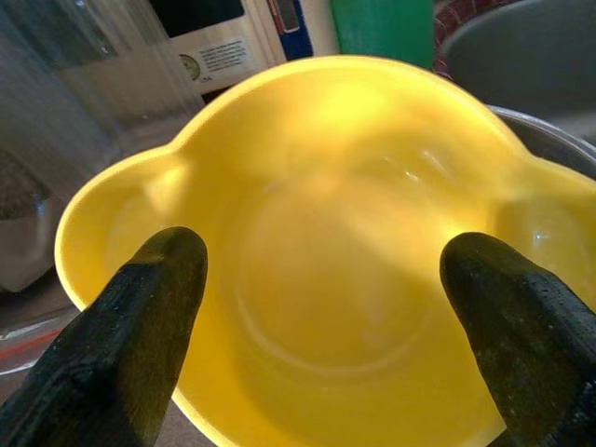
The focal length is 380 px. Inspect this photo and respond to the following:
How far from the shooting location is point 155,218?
0.115 m

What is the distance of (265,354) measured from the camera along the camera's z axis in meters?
0.126

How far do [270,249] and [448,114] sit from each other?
0.245 ft

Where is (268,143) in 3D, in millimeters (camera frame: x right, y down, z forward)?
(-10, -25, 119)

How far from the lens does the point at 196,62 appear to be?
25.0 centimetres

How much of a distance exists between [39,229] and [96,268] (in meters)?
0.118

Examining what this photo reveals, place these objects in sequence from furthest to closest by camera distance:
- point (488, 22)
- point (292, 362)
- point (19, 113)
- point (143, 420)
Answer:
point (488, 22) → point (19, 113) → point (292, 362) → point (143, 420)

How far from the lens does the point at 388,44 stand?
0.749 ft

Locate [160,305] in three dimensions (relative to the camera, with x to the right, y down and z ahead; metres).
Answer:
(-0.026, 0.016, 0.069)

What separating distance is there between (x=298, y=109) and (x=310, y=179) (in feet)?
0.104

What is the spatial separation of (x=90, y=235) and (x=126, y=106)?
3.75 inches

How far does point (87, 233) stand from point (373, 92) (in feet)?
0.297

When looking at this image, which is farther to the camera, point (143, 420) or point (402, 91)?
point (402, 91)

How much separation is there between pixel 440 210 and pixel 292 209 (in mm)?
52

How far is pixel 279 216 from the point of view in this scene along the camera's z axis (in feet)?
0.452

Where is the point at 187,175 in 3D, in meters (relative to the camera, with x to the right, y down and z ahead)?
(-0.034, -0.014, 0.112)

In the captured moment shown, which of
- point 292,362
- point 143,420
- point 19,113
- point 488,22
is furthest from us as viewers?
point 488,22

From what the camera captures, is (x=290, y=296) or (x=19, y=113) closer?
(x=290, y=296)

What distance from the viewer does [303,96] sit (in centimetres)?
10.4

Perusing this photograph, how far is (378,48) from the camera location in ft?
0.759

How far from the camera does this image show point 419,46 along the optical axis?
0.764 feet

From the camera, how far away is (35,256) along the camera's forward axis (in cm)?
19.8

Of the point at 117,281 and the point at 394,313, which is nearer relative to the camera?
the point at 117,281
